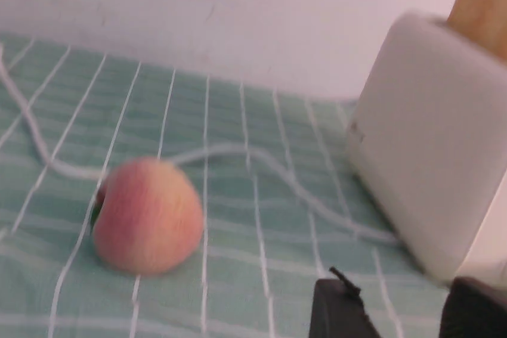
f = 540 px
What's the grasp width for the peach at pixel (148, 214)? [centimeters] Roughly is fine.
7 cm
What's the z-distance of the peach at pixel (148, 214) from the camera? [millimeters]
341 mm
